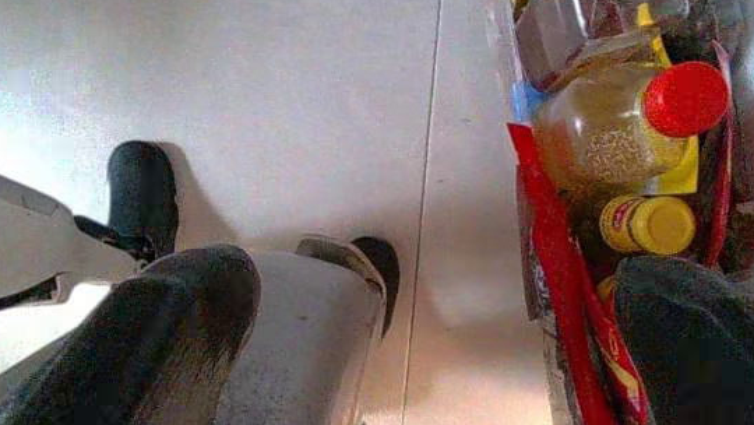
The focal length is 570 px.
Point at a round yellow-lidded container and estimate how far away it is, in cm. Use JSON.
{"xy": [655, 225], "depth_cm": 30.8}
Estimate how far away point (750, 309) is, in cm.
7.3
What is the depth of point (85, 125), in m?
0.642
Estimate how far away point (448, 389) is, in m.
0.663
